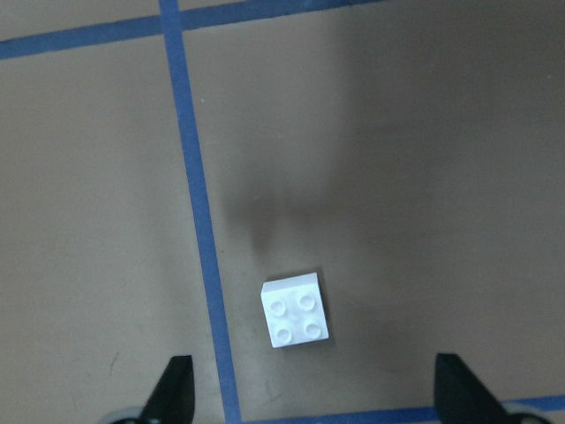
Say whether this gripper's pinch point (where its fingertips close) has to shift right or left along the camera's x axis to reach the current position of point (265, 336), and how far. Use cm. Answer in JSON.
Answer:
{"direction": "left", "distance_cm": 2.4}

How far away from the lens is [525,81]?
0.698 ft

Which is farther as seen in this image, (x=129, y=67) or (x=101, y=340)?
(x=101, y=340)

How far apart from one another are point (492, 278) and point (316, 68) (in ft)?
0.500

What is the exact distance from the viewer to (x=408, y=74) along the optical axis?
21.6 cm

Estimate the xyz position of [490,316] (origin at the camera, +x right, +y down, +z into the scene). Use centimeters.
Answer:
(11.8, 5.9, 23.5)

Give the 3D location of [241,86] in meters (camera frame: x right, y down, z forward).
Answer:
(-0.023, -0.069, 0.220)

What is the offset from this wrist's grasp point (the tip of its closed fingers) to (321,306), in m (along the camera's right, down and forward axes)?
(0.007, -0.008, 0.059)

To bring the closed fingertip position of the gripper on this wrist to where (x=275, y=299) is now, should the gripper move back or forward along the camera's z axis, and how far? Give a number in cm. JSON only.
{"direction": "forward", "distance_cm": 6.1}

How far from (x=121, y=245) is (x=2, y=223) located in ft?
0.235

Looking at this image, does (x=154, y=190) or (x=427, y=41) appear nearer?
(x=427, y=41)

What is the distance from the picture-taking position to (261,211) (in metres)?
0.232

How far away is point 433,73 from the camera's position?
0.705ft

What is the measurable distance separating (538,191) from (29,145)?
0.283 meters

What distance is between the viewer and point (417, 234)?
0.229m

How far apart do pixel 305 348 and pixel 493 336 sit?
4.30 inches

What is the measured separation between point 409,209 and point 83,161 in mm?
185

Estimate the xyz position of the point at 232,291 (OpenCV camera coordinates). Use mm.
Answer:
(-31, 46, 241)

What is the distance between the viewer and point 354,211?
229 millimetres

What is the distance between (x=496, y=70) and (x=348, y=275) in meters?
0.134

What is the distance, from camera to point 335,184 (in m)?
0.227

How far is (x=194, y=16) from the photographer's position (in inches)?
8.45

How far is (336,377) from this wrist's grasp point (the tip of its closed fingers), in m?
0.098

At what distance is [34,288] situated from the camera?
0.807ft

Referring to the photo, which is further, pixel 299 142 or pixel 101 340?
pixel 101 340
